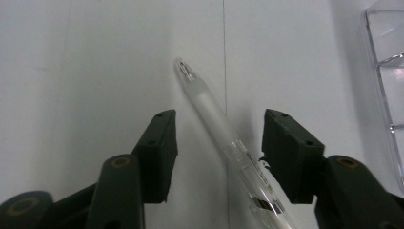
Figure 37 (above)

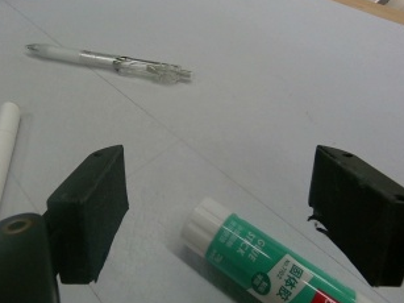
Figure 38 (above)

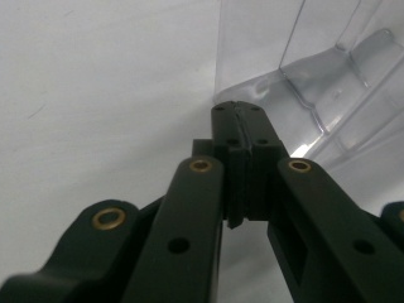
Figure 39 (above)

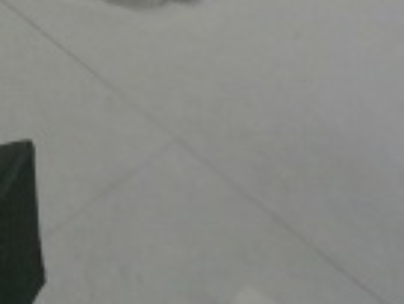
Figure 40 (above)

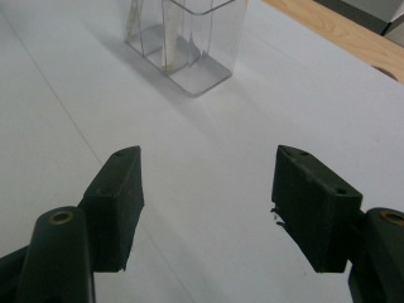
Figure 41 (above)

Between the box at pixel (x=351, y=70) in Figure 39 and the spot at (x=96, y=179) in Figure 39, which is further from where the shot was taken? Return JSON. {"value": "box at pixel (x=351, y=70) in Figure 39"}
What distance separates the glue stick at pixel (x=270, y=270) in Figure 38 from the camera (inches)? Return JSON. {"value_in": 4.5}
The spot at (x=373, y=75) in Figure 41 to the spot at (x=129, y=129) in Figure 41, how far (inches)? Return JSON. {"value_in": 10.4}
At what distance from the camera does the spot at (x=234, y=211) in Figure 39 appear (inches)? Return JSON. {"value_in": 3.4}
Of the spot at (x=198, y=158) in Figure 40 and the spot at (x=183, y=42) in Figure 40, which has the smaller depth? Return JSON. {"value": "spot at (x=198, y=158) in Figure 40"}
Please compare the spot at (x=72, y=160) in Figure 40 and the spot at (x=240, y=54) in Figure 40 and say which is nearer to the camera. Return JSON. {"value": "spot at (x=72, y=160) in Figure 40"}
